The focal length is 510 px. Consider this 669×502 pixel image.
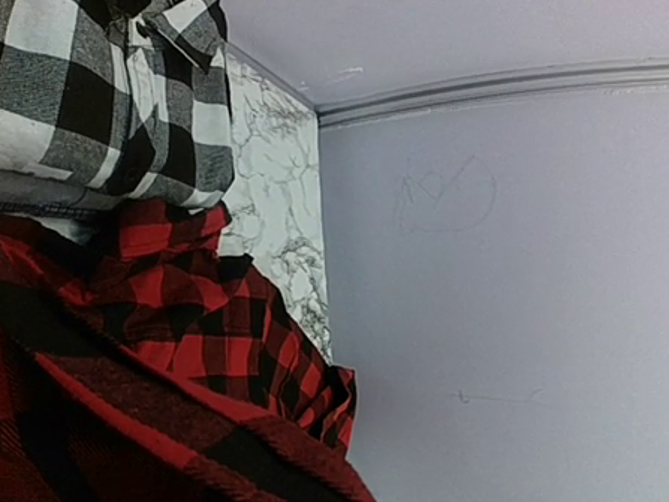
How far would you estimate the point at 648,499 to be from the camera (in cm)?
54.8

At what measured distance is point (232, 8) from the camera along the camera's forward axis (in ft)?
1.65

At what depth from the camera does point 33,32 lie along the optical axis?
218 mm

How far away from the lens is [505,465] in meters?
0.64

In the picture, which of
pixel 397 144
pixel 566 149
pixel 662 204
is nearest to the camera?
pixel 662 204

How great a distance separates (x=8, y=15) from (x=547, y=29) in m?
0.57

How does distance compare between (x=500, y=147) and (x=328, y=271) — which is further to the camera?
(x=328, y=271)

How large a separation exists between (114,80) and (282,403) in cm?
40.8

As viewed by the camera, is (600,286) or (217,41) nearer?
(217,41)

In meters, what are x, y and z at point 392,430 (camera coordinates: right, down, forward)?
(0.085, 0.268, 0.719)

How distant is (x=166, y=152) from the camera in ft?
1.01

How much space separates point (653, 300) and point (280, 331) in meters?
0.49

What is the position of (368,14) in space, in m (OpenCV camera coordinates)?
(0.034, -0.271, 0.537)

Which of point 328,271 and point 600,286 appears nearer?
point 600,286

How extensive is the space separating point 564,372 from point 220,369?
1.499 ft

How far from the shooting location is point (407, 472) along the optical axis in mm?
701

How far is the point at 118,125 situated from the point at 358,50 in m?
0.42

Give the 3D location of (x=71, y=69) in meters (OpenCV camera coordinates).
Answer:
(-0.141, -0.098, 0.234)

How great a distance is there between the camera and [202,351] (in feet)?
1.47

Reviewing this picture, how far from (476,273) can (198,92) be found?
1.562 feet

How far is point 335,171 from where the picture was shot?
0.81m

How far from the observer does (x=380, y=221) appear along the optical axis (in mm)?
764

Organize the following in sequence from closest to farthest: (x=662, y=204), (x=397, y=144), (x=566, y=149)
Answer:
(x=662, y=204) < (x=566, y=149) < (x=397, y=144)
